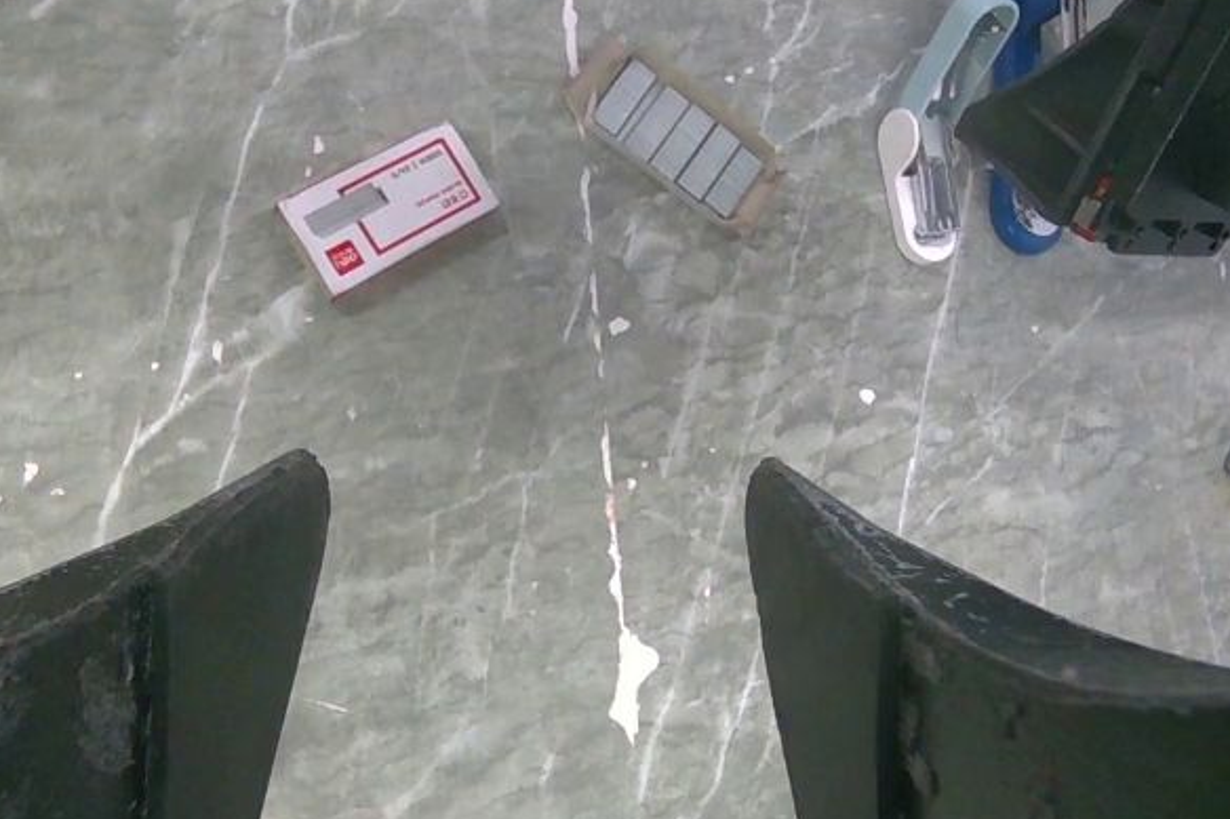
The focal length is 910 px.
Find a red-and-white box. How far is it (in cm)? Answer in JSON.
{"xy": [413, 192], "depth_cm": 32.0}
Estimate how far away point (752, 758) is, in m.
0.338
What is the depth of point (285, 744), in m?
0.293
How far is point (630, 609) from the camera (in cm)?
33.4
